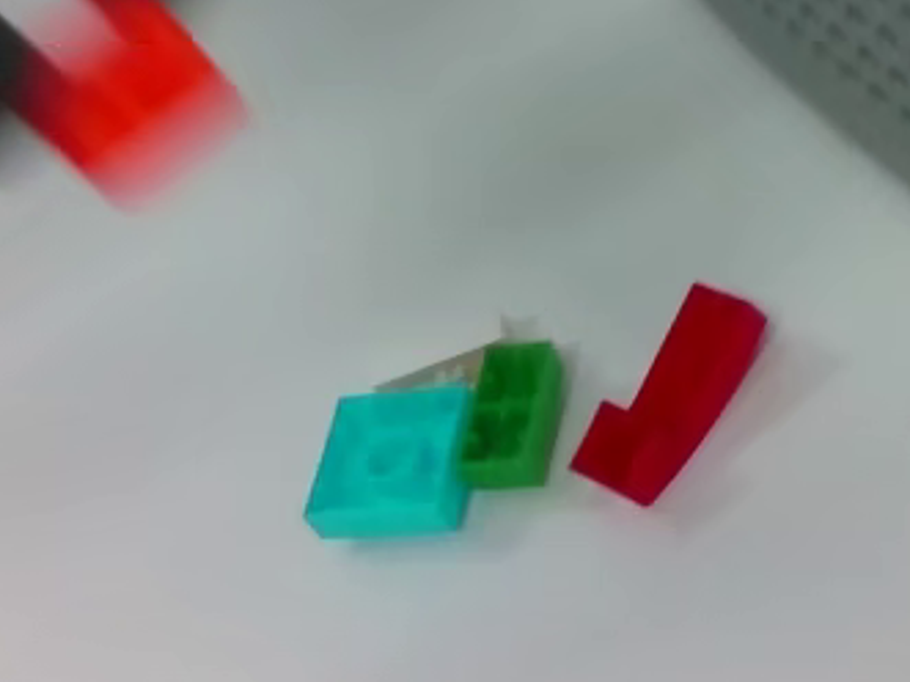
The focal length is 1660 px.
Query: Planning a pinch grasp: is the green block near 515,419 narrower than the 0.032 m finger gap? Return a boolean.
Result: true
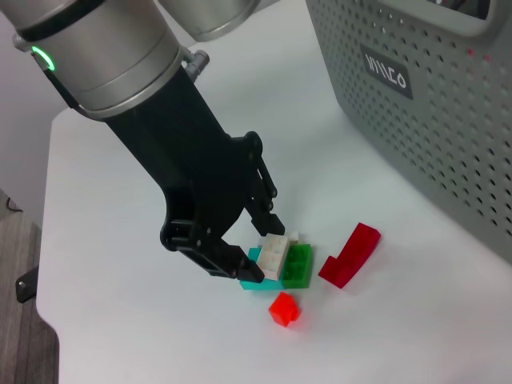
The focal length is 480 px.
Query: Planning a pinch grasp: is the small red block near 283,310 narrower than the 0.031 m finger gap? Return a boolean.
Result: true
